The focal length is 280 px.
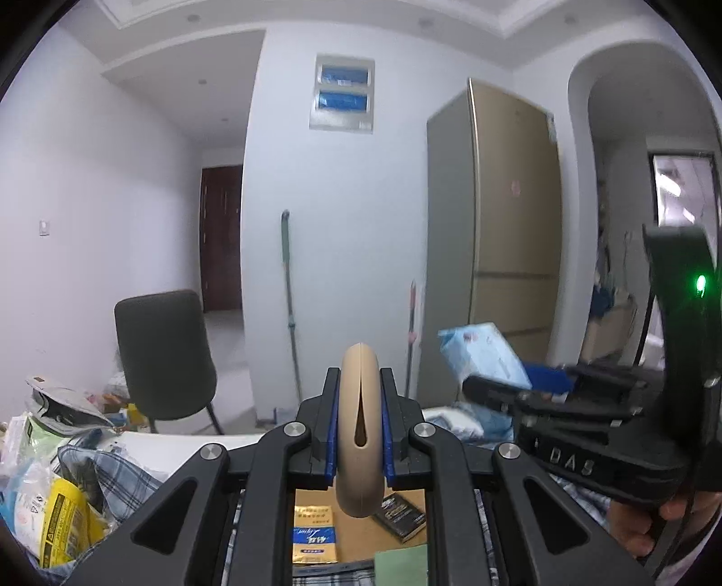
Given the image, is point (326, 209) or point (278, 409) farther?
point (278, 409)

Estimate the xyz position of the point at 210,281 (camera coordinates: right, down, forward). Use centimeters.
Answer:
(-220.7, -32.9, 366.1)

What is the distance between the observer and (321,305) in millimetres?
1387

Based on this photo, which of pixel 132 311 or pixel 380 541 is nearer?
pixel 380 541

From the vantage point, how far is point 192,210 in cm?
317.0

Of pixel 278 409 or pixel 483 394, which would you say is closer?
pixel 483 394

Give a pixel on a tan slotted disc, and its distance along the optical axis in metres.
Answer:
(359, 428), 0.078 metres

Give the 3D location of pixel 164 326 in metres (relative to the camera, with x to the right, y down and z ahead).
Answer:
(-0.679, 0.076, 0.784)

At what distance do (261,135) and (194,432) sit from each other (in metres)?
1.74

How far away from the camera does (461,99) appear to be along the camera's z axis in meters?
0.87

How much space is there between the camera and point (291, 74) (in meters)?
1.06

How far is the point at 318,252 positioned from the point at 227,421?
4.044ft

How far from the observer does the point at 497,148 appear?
0.86m

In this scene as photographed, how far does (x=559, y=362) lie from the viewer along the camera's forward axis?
1.30 meters

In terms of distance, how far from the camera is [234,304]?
12.461 feet

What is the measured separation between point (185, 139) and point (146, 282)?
1.91 metres

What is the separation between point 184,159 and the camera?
2.62 meters

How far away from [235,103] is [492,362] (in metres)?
2.99
